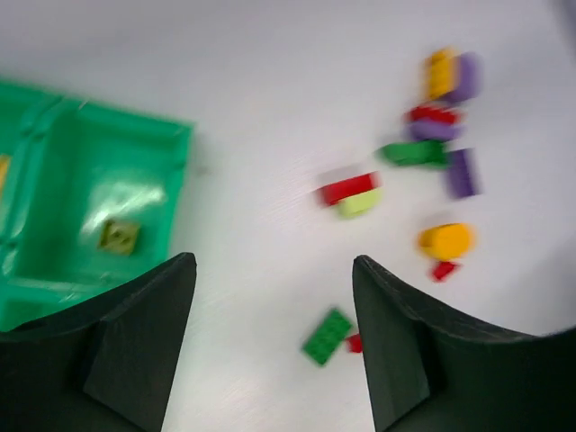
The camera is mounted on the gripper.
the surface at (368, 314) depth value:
120 mm
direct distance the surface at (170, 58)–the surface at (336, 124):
198 mm
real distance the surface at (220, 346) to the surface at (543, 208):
471 mm
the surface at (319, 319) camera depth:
401 mm
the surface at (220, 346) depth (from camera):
374 mm
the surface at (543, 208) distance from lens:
488 mm
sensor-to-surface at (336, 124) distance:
418 mm
